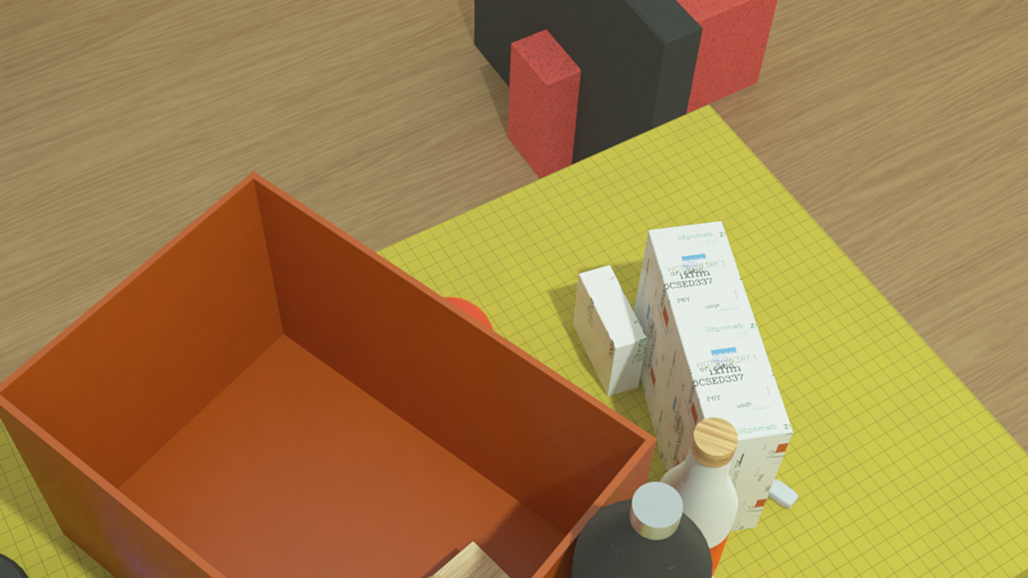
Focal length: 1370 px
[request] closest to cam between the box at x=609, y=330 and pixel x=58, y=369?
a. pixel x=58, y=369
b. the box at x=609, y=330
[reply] a
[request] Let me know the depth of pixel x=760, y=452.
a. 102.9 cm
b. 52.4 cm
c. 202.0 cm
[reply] a
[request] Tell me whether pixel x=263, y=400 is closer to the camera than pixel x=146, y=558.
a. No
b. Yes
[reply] a
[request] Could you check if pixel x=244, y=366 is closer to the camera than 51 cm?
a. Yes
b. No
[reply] b
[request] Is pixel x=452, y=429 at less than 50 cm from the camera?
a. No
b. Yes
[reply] a
